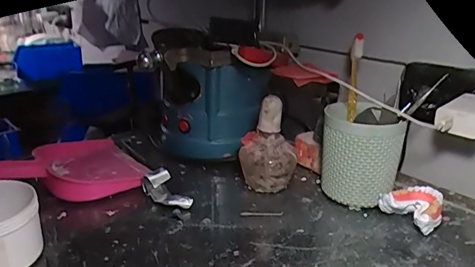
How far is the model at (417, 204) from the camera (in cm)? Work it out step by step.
Opposite edges: (377, 204), (443, 204)
Actual size ≈ 7.5 cm
Size in pixels = 443 - 377 = 66 px
Focal length ≈ 430 px
Depth = focal length × actual size / size in pixels = 430 × 7.5 / 66 = 48.9 cm
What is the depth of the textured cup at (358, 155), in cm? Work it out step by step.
Opposite edges: (343, 102), (343, 204)
Actual size ≈ 12.5 cm
Size in pixels = 204 - 102 = 102 px
Depth = focal length × actual size / size in pixels = 430 × 12.5 / 102 = 52.7 cm
